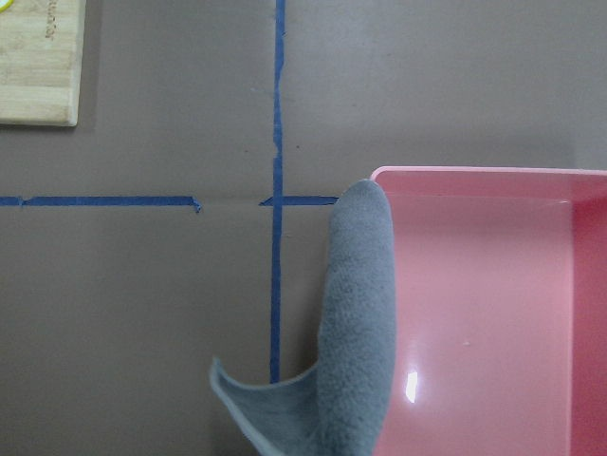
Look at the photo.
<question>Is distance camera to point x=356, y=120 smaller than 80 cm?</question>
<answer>yes</answer>
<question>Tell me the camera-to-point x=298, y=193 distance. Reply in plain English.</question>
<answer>About 46.5 cm from the camera.</answer>
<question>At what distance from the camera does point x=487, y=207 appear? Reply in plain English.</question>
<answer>Looks like 46.4 cm.</answer>
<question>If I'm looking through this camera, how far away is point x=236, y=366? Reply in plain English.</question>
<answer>I'd say 45.9 cm.</answer>
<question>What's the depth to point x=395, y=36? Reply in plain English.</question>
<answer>Depth: 47.2 cm.</answer>
